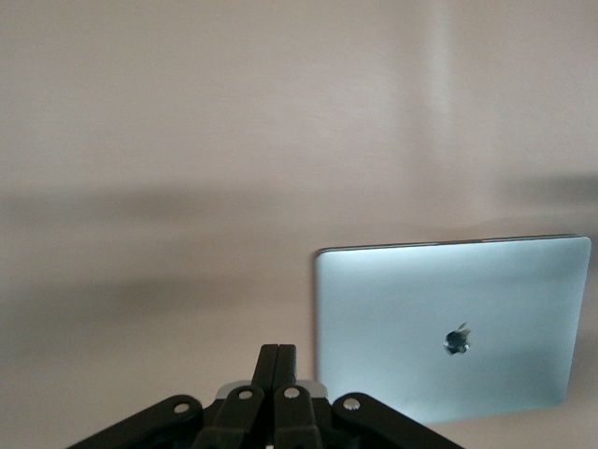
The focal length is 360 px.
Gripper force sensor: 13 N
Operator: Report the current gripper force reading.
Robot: 13 N
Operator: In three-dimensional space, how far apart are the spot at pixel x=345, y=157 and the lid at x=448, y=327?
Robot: Approx. 217 millimetres
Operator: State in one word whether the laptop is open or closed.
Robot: Closed
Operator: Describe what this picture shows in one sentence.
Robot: A silver laptop with an Apple logo lies on a plain beige surface, with a black robot gripper at the bottom of the view.
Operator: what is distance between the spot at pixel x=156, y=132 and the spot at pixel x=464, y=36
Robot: Approx. 297 millimetres
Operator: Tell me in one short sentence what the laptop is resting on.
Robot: The laptop is on a plain beige surface.
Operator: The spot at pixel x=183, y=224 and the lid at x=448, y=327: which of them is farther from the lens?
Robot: The lid at x=448, y=327
